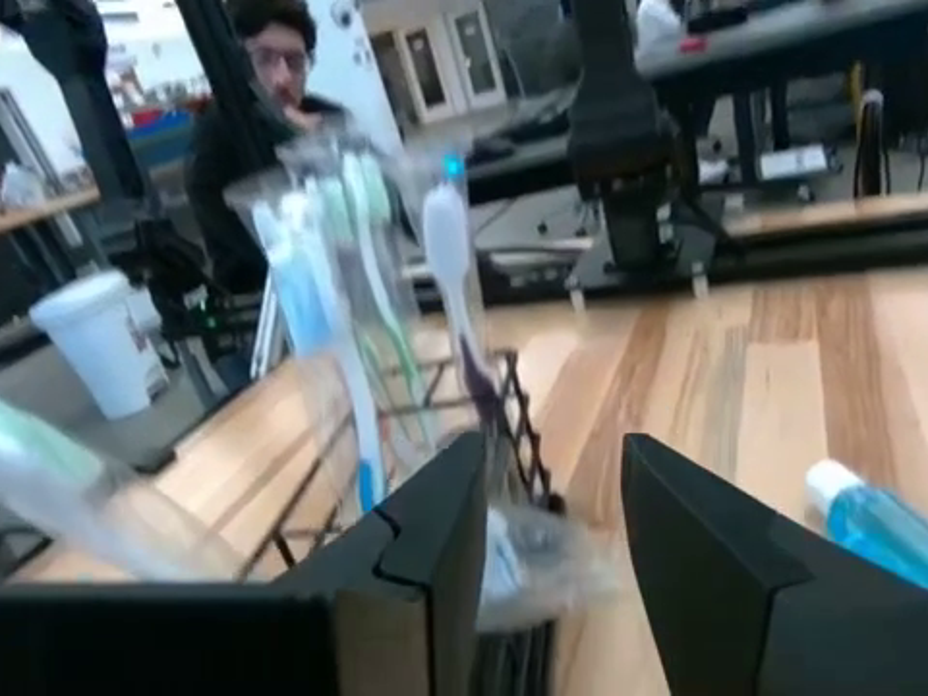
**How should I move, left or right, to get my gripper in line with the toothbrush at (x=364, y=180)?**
Left.

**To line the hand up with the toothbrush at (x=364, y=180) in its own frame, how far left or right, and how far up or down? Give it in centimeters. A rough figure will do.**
To center the toothbrush at (x=364, y=180) on the tool axis, the gripper moves 7 centimeters to the left and 3 centimeters up.

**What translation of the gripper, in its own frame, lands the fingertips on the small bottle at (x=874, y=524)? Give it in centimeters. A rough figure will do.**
Using the gripper's own axes, the move from the fingertips to the small bottle at (x=874, y=524) is 14 centimeters to the right, 10 centimeters down and 11 centimeters forward.

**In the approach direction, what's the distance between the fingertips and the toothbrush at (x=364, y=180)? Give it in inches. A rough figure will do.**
Something like 8 inches.

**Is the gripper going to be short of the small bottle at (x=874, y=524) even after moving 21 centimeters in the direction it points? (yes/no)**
No.

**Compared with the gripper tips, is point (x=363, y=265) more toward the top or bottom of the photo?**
Point (x=363, y=265) is closer to the top edge than the gripper tips.

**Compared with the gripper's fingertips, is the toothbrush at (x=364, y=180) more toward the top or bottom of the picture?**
The toothbrush at (x=364, y=180) is closer to the top edge than the gripper's fingertips.

